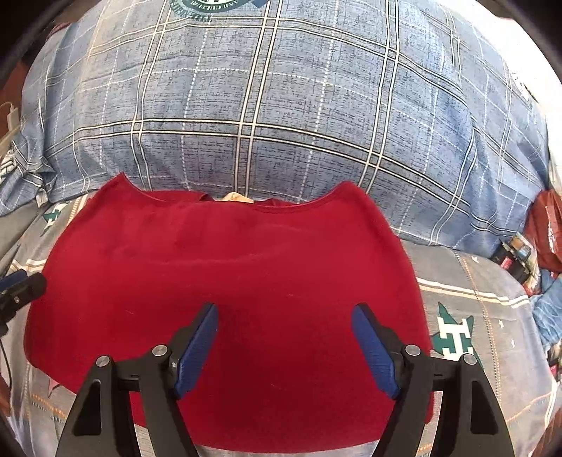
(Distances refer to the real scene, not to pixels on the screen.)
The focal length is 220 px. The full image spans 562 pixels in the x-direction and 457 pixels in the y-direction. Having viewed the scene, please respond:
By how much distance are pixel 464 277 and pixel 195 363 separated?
0.355m

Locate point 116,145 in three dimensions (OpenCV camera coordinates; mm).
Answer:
(-230, -142, 212)

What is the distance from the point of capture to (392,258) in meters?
0.180

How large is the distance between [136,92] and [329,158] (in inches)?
10.74

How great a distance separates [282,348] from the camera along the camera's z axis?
4.92 inches

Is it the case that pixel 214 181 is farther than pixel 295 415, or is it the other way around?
pixel 214 181

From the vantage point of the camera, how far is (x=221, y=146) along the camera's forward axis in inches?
9.07

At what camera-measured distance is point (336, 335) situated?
0.438 feet

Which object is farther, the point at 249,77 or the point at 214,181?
the point at 214,181

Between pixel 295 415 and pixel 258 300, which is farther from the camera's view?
pixel 258 300

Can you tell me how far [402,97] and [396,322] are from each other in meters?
0.262

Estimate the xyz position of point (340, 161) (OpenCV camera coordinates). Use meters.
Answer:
(0.071, -0.104, 0.241)

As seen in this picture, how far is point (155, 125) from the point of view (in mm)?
205

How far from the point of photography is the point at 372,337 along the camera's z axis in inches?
3.25

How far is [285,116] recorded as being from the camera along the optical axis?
214 mm

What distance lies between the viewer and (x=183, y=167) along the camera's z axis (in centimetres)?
24.7

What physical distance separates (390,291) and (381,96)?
227mm

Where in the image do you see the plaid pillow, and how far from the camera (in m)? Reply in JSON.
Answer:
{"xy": [281, 122], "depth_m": 0.218}
